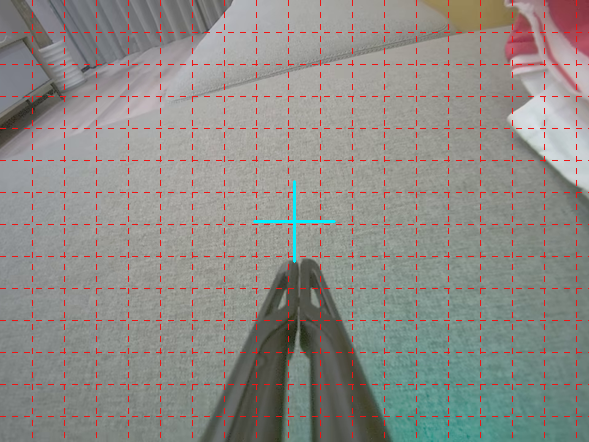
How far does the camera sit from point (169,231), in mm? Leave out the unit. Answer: 178
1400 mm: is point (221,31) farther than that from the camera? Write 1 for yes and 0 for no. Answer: 0
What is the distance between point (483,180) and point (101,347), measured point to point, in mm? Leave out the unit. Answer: 204
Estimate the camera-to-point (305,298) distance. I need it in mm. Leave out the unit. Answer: 83
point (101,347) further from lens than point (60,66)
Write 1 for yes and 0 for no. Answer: 0
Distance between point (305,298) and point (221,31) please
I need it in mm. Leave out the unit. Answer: 893
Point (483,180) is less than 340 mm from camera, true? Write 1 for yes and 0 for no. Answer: 1
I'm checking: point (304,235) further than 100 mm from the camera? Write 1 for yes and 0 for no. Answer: 1
